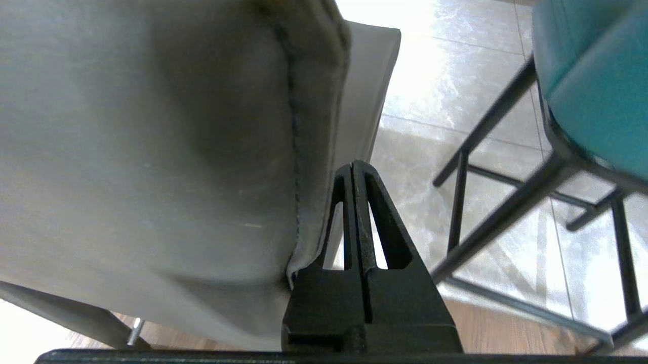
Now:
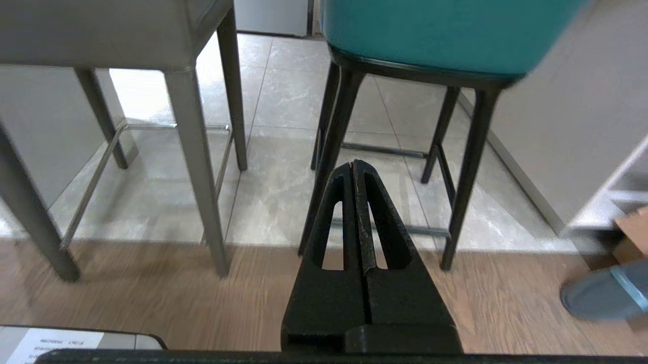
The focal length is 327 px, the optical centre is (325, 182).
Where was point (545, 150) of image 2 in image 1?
out of view
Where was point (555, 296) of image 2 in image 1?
out of view
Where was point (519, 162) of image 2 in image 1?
out of view
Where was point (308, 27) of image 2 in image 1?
out of view
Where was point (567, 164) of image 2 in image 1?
out of view
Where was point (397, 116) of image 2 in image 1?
hidden
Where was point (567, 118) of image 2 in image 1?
out of view
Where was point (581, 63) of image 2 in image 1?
out of view
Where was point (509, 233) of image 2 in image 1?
out of view
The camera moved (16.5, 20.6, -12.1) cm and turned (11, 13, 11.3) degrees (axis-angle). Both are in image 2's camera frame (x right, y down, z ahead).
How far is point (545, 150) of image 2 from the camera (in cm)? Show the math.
Match in image 1: out of view, so can't triangulate
Depth ≈ 101.6 cm
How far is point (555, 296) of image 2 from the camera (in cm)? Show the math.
Match in image 1: out of view, so can't triangulate
Depth ≈ 86.0 cm
